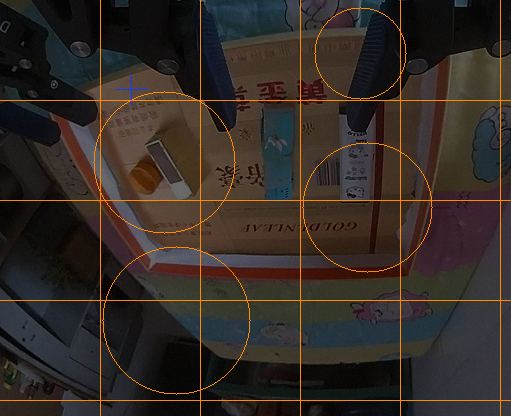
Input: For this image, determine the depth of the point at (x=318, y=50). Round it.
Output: 17 cm.
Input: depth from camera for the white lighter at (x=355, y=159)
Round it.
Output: 21 cm.
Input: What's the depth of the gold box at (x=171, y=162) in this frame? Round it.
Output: 24 cm.
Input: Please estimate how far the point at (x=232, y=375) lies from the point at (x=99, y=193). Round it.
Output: 227 cm.
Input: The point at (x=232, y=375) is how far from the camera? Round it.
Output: 212 cm.
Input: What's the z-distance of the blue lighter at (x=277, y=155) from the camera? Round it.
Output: 22 cm.
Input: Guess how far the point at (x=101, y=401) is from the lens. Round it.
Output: 112 cm.
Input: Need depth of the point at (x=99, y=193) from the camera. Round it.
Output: 27 cm.
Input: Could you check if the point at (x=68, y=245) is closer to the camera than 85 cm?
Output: No.
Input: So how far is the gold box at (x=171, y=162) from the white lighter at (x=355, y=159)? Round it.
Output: 14 cm.
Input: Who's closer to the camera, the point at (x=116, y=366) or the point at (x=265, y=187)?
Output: The point at (x=265, y=187).
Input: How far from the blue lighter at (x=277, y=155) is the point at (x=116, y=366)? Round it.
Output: 164 cm.
